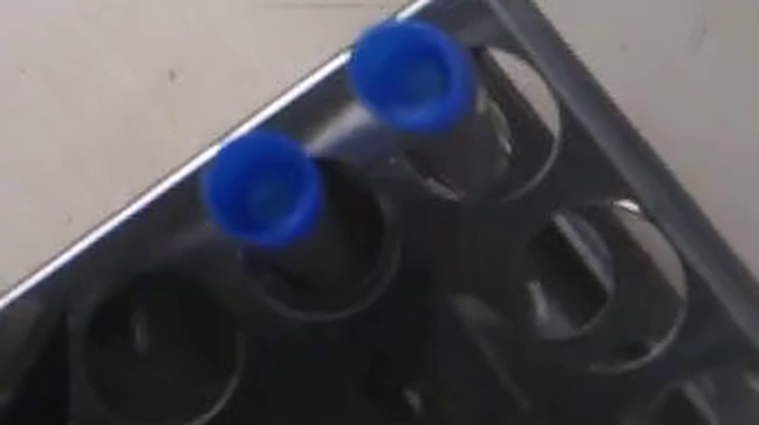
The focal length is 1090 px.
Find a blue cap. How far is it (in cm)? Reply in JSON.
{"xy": [260, 180], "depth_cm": 11.8}
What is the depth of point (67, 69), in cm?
23.9
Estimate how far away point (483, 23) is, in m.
0.149
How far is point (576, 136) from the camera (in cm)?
14.4
